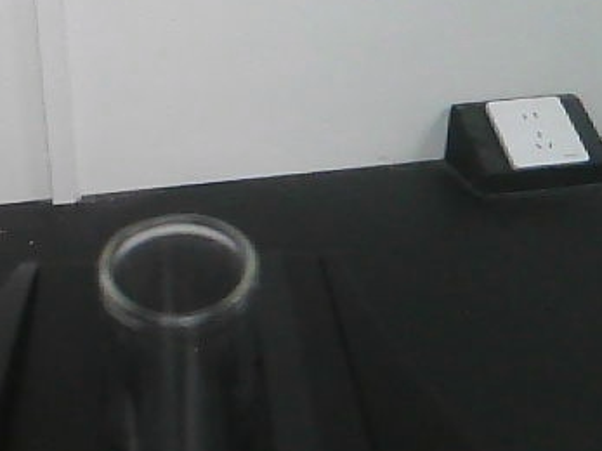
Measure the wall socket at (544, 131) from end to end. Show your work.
True size ~ 8.5 cm
Edges: (499, 136), (575, 128)
Size in pixels = sqrt((575 - 499)**2 + (136 - 128)**2) = 76 px
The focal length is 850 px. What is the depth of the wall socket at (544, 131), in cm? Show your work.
Distance = focal length * true size / size in pixels = 850 * 8.5 / 76 = 95.1 cm
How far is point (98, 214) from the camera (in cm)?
87.2
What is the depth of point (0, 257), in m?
0.803
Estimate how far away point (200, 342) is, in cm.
9.0
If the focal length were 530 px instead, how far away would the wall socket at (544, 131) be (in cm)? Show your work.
Distance = focal length * true size / size in pixels = 530 * 8.5 / 76 = 59.3 cm
